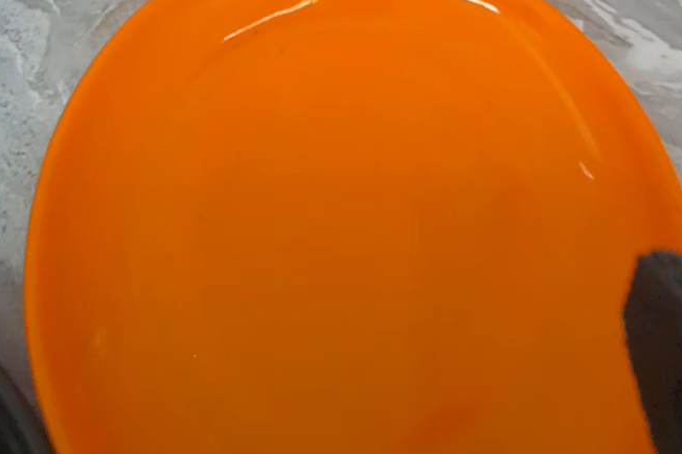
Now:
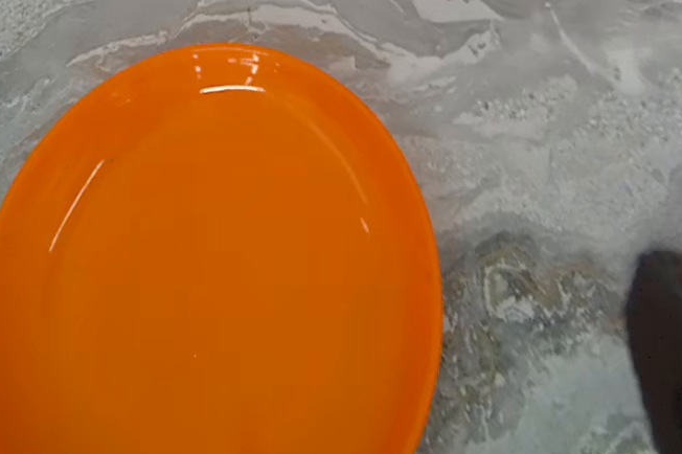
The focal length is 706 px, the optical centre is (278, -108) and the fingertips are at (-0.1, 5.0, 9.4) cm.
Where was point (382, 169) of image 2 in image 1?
[634, 151]
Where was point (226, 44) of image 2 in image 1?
out of view
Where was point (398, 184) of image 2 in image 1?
[655, 177]
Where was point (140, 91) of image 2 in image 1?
out of view
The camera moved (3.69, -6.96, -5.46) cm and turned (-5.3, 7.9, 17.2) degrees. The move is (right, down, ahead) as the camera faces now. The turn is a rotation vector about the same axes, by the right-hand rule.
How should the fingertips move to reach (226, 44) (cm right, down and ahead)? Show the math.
Same point in image 1: out of view, so can't triangulate
Estimated depth ~ 27.2 cm
Right of the camera ~ -2.0 cm
Down from the camera ~ 5.5 cm
Offset = (right, down, depth) - fingertips = (-2.0, 5.5, 27.2) - (-0.1, 5.0, 9.4) = (-1.9, 0.5, 17.8) cm
Between the fingers? no
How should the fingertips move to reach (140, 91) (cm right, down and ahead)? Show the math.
Same point in image 1: out of view, so can't triangulate
Estimated depth ~ 26.7 cm
Right of the camera ~ -5.2 cm
Down from the camera ~ 7.1 cm
Offset = (right, down, depth) - fingertips = (-5.2, 7.1, 26.7) - (-0.1, 5.0, 9.4) = (-5.1, 2.1, 17.3) cm
Between the fingers? no
